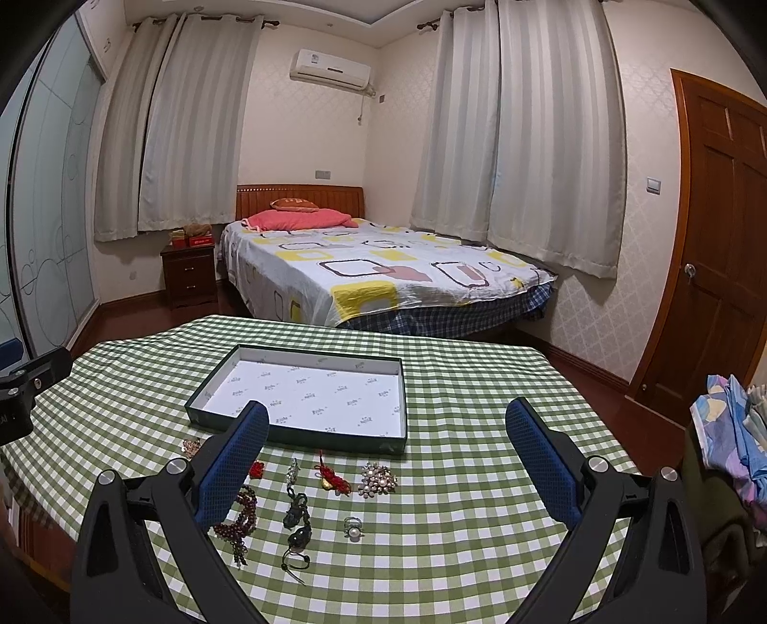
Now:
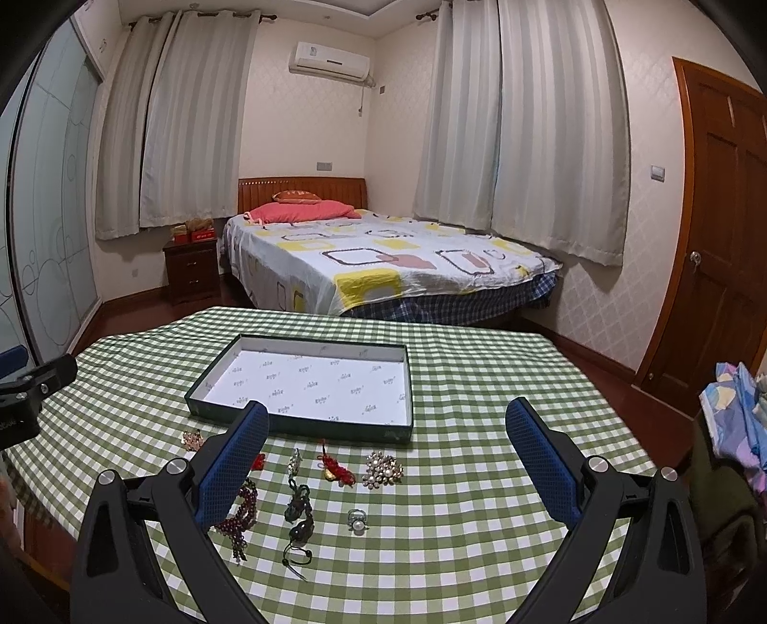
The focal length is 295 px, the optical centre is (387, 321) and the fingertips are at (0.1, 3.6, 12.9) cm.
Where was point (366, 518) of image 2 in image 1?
[361, 525]
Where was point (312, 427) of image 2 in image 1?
[309, 437]
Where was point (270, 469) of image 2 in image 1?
[269, 477]
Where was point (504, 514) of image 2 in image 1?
[493, 523]
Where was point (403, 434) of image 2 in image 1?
[398, 446]
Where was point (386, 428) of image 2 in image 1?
[381, 440]
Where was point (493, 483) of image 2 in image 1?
[483, 493]
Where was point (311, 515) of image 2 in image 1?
[309, 522]
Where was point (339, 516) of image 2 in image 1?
[335, 523]
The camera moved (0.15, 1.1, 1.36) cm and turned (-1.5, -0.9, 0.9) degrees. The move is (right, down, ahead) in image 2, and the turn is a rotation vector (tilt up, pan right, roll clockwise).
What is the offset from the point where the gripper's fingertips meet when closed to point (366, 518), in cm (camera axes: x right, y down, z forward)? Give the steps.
In image 1: (361, 525)
Lens distortion: too large to triangulate
Estimated depth ≈ 25.9 cm
Right of the camera ≈ -2.2 cm
Down from the camera ≈ 20.7 cm
From the fingertips = (right, down, depth) - fingertips = (-2.2, 20.7, 25.9) - (0.1, 3.6, 12.9) = (-2.3, 17.1, 13.0) cm
Between the fingers? no
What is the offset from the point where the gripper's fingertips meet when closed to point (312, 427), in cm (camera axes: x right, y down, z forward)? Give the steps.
In image 1: (309, 437)
Lens distortion: small
Without the rotation = (309, 437) rotated by (1.5, 0.9, -0.9) degrees = (316, 429)
Shift in x = 316 - 312 = 4 px, too small to triangulate
Estimated depth ≈ 35.3 cm
Right of the camera ≈ -9.6 cm
Down from the camera ≈ 13.6 cm
From the fingertips = (right, down, depth) - fingertips = (-9.6, 13.6, 35.3) - (0.1, 3.6, 12.9) = (-9.7, 10.0, 22.4) cm
Between the fingers? no
